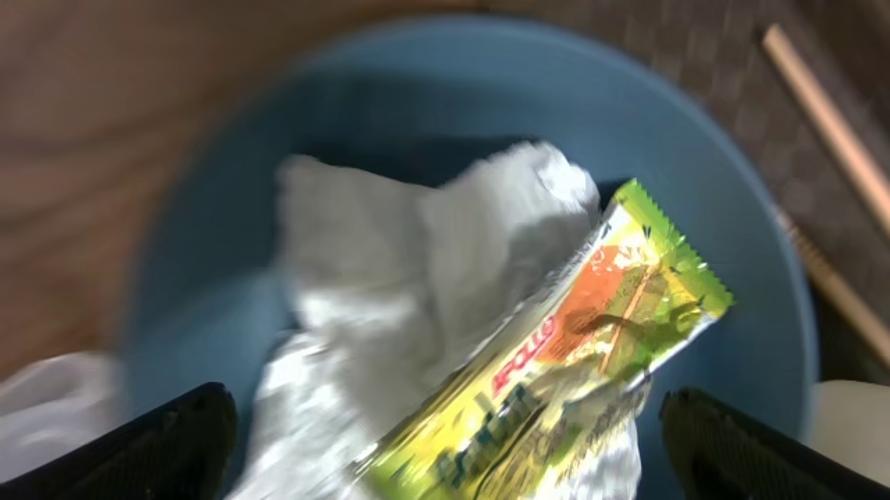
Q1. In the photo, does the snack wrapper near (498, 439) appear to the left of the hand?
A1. No.

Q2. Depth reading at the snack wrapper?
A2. Approx. 0.139 metres.

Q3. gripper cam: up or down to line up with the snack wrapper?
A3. Down.

